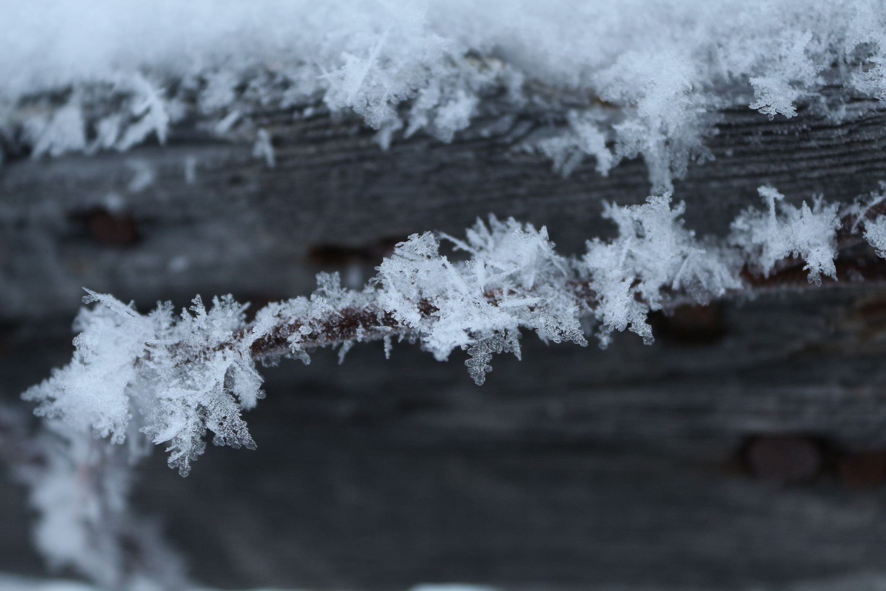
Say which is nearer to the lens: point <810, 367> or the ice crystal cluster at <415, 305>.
the ice crystal cluster at <415, 305>
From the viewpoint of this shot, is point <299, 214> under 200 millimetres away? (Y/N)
Y
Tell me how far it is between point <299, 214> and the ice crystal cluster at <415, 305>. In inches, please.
about 1 inch
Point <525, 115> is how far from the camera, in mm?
about 92 millimetres
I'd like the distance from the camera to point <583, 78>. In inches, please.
about 4 inches
